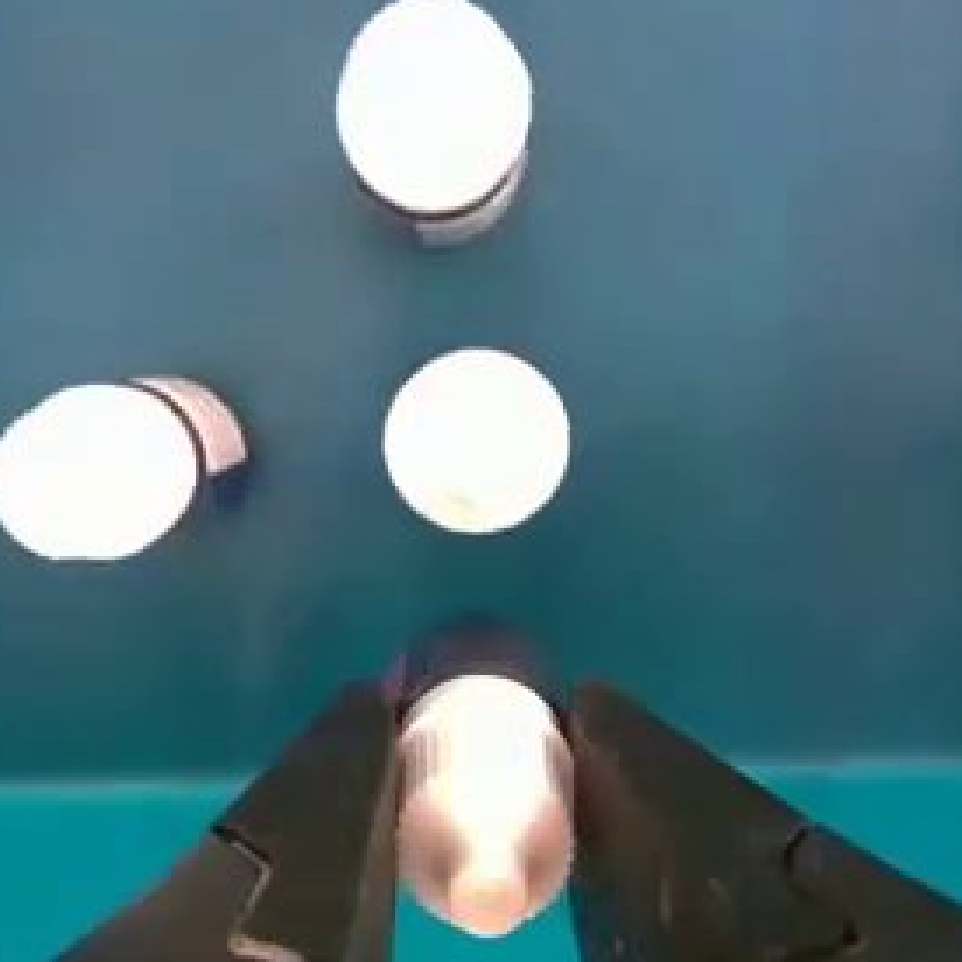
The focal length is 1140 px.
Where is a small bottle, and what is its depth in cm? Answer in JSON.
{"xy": [127, 449], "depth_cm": 11.1}
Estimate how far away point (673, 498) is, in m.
0.14
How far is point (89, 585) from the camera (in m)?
0.15
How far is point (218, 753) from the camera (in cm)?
15.2
